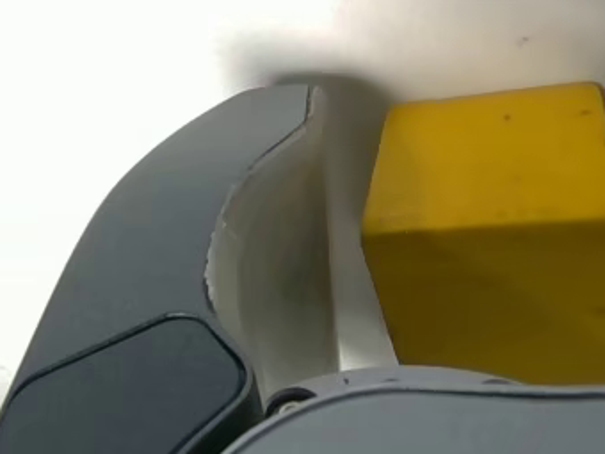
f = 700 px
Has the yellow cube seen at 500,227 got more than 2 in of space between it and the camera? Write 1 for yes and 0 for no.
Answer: 1
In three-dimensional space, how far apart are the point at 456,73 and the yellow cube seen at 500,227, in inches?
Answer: Close to 1.6 in.
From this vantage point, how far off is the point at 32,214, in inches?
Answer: 7.4 in from the camera.
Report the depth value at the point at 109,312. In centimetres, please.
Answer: 7.8 cm, roughly.
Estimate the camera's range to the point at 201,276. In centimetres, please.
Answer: Somewhere near 7.9 cm.
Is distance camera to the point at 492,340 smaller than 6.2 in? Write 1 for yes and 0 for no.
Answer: 1
